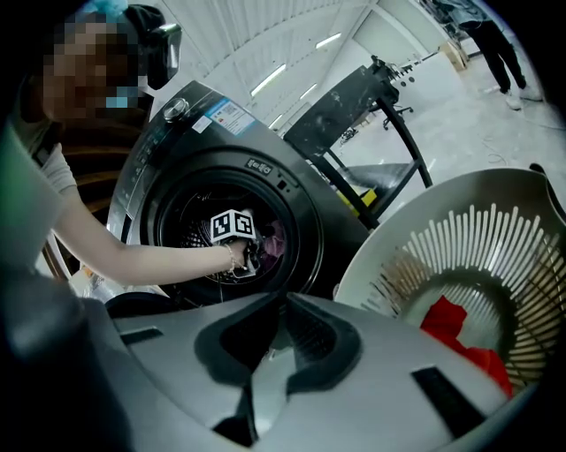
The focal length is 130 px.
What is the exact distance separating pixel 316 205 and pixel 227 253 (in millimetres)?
236

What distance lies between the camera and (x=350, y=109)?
36.6cm

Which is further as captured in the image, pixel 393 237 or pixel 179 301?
pixel 179 301

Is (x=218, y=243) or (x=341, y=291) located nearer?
(x=341, y=291)

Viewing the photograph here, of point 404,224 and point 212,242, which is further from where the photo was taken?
point 212,242

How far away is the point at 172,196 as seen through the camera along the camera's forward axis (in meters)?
0.255

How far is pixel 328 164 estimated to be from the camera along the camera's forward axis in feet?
1.474

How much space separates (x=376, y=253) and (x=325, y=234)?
0.151 metres

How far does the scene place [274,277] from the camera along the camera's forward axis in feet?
1.186

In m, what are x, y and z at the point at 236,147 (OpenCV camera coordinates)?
(-0.103, -0.169, 0.250)

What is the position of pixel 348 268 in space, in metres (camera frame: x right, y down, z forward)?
(0.098, 0.065, 0.189)

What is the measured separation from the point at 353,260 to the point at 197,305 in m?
0.447

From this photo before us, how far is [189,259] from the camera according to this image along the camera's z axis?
0.225 metres

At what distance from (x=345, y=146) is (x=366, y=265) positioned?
4.354 m

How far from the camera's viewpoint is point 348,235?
36.1cm

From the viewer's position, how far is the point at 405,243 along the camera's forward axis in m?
0.193

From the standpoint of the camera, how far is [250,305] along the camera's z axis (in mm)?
81
